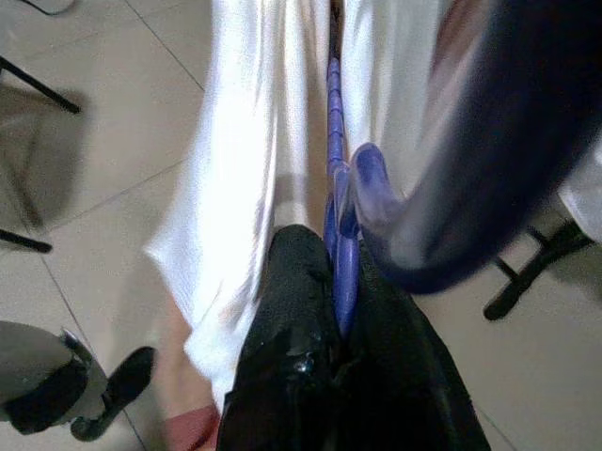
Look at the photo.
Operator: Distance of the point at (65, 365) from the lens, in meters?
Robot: 0.420 meters
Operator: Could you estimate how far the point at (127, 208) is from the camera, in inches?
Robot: 33.7 inches
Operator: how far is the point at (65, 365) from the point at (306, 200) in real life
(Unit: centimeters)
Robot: 43.8 centimeters
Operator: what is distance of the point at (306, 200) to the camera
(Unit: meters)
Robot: 0.114 meters
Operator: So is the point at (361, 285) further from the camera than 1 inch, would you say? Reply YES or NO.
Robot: YES
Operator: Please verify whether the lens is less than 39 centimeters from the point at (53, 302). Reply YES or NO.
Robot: NO
